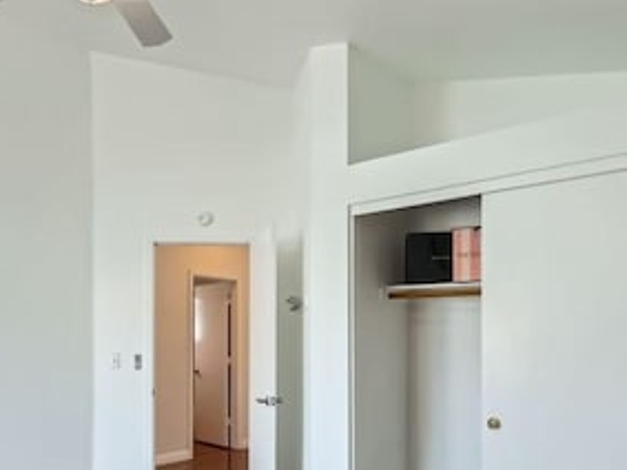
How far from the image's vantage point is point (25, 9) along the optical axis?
350 cm

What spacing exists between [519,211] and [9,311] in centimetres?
294

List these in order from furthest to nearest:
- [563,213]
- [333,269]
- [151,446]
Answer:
1. [151,446]
2. [333,269]
3. [563,213]

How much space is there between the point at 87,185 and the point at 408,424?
263cm

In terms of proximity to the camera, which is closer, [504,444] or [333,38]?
[504,444]

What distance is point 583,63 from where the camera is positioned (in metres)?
3.46

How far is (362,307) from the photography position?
325 cm

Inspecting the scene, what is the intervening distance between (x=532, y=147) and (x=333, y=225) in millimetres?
1039

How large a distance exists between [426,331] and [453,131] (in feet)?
3.85

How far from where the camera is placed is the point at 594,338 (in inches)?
99.1

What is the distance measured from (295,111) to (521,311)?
6.77ft

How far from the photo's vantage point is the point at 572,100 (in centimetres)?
356

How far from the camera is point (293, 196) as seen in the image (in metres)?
4.16

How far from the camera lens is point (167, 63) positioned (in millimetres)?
4161

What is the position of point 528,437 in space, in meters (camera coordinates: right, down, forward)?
(0.93, 0.90, 2.62)

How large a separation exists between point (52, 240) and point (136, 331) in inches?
32.1

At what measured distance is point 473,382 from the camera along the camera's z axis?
3390mm

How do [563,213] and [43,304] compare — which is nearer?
[563,213]

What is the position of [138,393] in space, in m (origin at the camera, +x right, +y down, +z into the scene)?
(-1.22, 1.10, 3.94)

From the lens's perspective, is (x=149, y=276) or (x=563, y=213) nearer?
(x=563, y=213)

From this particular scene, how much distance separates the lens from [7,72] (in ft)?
12.2

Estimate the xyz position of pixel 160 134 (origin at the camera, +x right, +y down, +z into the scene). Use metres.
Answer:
(-1.07, -0.67, 4.20)

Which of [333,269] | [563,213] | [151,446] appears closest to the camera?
[563,213]
